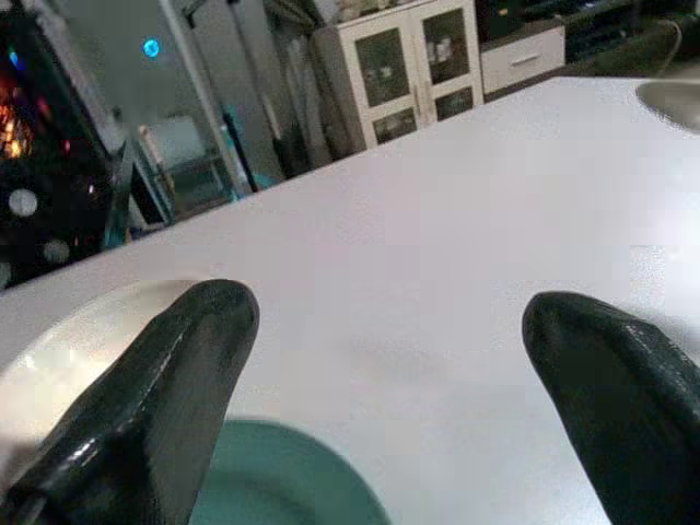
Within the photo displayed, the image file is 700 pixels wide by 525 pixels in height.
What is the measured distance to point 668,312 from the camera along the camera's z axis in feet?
0.871

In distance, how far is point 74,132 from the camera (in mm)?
940

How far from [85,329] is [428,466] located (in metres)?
0.256

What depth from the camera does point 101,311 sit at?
323mm

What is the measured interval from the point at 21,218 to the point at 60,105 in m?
0.261

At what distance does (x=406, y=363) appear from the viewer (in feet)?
0.922

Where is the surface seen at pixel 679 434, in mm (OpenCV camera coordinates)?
(44, 23, 59)

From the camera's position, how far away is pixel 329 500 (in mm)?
178

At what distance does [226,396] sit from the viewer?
0.298ft

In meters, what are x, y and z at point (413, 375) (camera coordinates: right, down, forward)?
(0.038, 0.068, 0.270)

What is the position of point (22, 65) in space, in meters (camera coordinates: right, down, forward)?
(-0.659, -0.400, 0.874)

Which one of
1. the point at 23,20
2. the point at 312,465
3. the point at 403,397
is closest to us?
the point at 312,465

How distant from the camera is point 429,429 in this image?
234mm

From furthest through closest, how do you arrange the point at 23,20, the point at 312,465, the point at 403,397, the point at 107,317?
the point at 23,20
the point at 107,317
the point at 403,397
the point at 312,465

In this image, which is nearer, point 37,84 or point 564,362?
point 564,362

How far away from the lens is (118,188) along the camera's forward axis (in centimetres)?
98.5

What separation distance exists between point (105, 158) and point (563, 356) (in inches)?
43.68

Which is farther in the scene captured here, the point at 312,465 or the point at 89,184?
the point at 89,184

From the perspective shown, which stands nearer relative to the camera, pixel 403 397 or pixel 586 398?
pixel 586 398

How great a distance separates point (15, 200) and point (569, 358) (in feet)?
3.281

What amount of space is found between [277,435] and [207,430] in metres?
0.132

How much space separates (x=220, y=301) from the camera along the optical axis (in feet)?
0.285
